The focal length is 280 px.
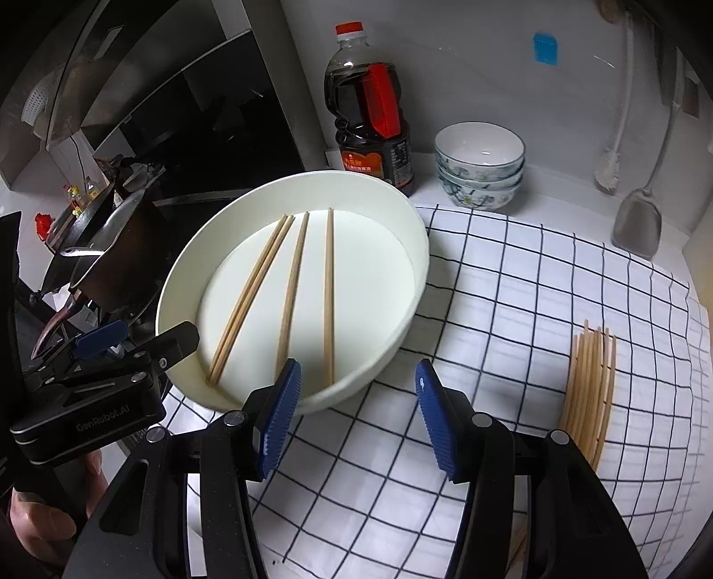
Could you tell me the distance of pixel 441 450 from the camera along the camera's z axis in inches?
3.01

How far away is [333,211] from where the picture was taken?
34.9 centimetres

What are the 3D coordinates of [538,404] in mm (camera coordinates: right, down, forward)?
(166, 93, 201)

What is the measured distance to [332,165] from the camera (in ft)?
1.503

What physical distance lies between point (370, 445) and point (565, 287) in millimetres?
272

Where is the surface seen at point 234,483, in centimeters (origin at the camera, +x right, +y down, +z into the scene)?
(-3.0, 4.4, 5.1)

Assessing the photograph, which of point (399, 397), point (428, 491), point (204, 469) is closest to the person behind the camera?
point (204, 469)

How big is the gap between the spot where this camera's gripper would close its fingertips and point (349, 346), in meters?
0.117

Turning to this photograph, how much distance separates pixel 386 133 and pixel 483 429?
329 millimetres

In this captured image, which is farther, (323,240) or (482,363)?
(323,240)

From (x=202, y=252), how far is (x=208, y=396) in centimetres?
19.6

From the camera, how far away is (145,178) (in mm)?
827

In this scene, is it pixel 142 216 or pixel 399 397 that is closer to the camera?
pixel 399 397

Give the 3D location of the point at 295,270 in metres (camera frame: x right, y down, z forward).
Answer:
(-0.071, -0.038, 0.303)

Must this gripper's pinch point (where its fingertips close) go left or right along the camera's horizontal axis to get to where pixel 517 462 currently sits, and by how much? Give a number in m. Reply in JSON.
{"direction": "right", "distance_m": 0.047}

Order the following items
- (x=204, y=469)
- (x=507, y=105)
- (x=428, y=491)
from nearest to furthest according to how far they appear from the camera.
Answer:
1. (x=204, y=469)
2. (x=428, y=491)
3. (x=507, y=105)

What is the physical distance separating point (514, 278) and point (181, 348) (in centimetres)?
31.5

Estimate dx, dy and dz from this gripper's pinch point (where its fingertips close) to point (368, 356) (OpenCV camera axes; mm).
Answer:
(8, 9, 108)

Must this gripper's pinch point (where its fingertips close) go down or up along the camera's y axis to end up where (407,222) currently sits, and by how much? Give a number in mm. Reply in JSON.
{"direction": "up", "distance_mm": 116}

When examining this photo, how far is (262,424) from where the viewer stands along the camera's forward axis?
0.075 metres

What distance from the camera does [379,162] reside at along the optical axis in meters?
0.318

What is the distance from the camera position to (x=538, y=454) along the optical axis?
0.061 meters

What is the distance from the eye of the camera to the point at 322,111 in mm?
379

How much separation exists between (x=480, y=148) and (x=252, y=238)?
1.081 ft

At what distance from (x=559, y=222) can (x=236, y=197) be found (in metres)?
0.581

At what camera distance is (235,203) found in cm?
32.2

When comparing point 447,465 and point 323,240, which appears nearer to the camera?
point 447,465
